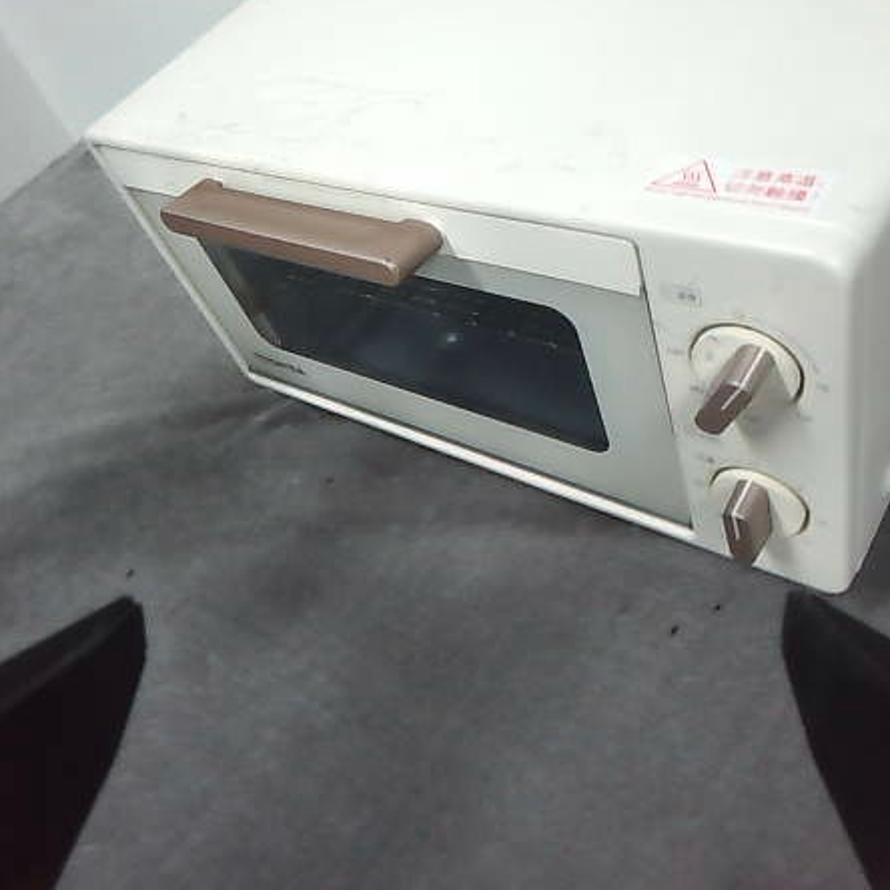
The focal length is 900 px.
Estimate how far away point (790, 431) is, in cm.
29.9
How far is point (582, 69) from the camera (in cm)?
33.6
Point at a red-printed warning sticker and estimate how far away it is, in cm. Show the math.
Location: (716, 179)
Edges: (668, 173), (825, 193)
Size in pixels = sqrt((825 - 668)^2 + (193 - 173)^2) = 158 px
Actual size: about 4.7 cm
Depth = focal length * actual size / size in pixels = 900 * 4.7 / 158 = 26.8 cm
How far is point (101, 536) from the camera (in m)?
0.54
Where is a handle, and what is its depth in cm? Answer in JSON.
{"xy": [373, 249], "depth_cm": 32.3}
